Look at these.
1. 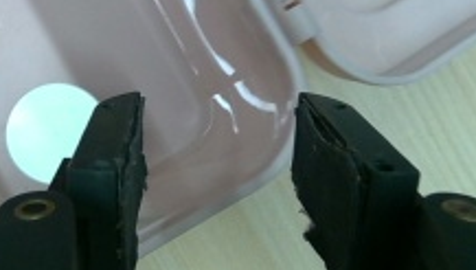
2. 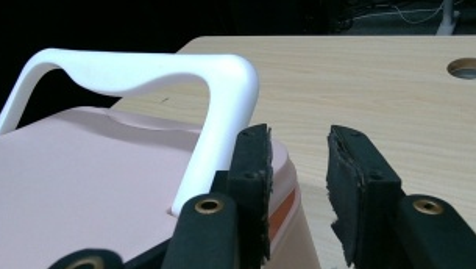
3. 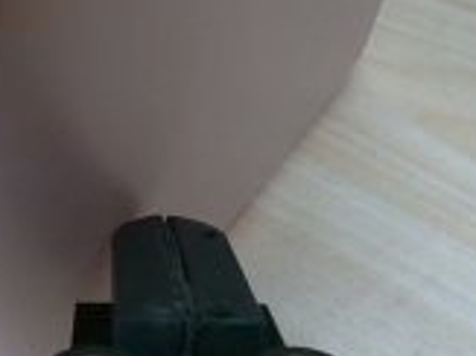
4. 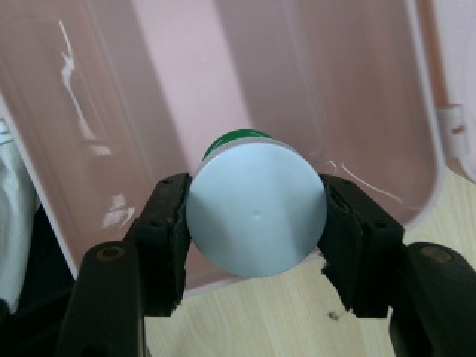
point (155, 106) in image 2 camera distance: 57.7cm.
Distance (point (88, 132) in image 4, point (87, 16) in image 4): 8.3cm.
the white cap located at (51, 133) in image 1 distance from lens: 17.6cm.
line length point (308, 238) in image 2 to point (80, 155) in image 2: 15.9cm.
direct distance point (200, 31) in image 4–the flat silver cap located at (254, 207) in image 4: 18.6cm.
